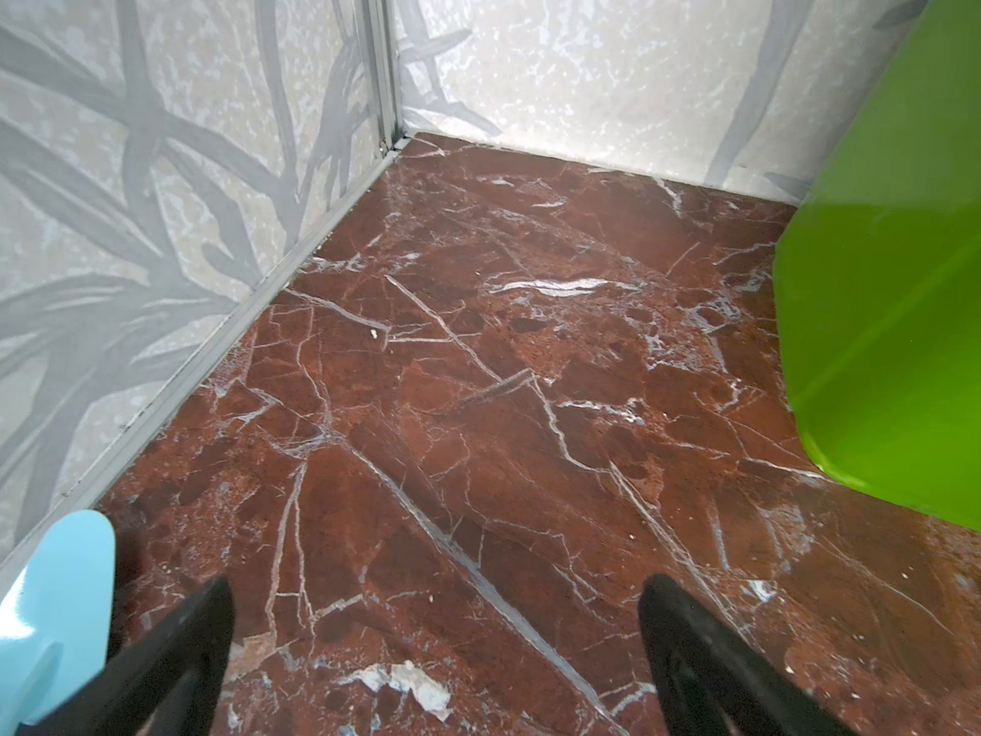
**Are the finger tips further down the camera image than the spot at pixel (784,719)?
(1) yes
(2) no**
2

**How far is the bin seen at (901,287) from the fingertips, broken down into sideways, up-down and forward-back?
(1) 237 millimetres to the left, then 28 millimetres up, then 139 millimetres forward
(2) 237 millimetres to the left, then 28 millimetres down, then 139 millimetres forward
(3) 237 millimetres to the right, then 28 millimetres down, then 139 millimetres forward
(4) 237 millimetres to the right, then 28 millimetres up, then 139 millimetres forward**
4

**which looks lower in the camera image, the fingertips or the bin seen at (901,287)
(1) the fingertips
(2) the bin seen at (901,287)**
1

